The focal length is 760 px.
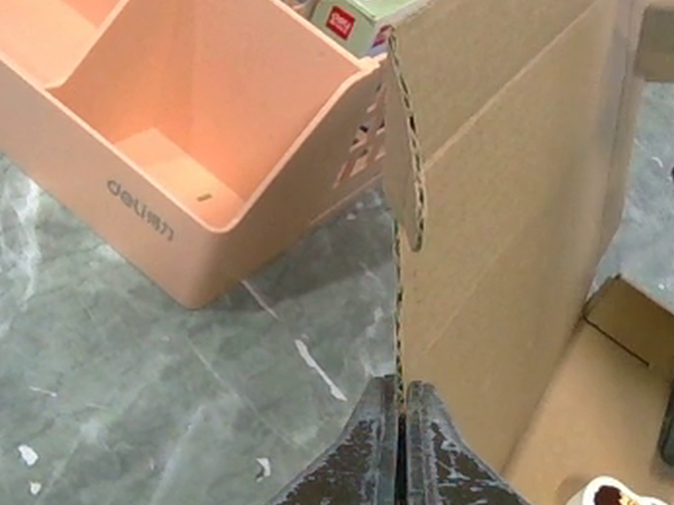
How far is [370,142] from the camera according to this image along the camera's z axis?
0.330 m

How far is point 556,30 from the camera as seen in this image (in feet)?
0.643

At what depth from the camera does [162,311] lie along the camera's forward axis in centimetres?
28.1

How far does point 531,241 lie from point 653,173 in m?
0.302

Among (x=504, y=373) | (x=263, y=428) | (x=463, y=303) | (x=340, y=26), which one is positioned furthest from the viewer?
(x=340, y=26)

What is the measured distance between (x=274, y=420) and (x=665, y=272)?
10.06 inches

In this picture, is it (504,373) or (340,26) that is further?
(340,26)

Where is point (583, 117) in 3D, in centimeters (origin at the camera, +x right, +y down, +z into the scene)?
(8.1, -4.4, 24.5)

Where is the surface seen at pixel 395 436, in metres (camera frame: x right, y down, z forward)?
(0.009, 0.027, 0.112)

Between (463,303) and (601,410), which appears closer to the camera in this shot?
(463,303)

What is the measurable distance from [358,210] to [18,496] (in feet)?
0.625

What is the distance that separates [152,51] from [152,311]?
0.103 m

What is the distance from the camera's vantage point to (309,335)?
296 mm

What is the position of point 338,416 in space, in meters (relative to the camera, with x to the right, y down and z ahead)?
(0.001, 0.060, 0.274)

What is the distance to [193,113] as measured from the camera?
325 millimetres

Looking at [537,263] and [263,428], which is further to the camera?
[263,428]

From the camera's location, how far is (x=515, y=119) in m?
0.182

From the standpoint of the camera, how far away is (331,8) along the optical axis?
36.5cm

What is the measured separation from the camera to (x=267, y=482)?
0.810 feet

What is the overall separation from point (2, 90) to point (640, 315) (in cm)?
28.0

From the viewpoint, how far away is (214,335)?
11.07 inches

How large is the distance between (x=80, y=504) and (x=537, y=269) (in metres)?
0.155

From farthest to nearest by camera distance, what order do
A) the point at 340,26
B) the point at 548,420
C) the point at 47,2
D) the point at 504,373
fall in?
the point at 340,26 → the point at 47,2 → the point at 548,420 → the point at 504,373
